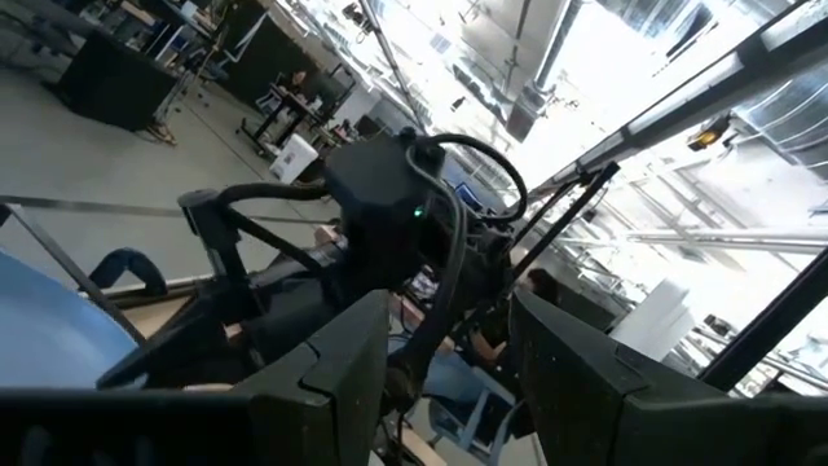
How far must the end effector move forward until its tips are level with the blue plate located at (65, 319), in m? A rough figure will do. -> 0.15
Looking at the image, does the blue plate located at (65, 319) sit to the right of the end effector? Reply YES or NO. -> NO
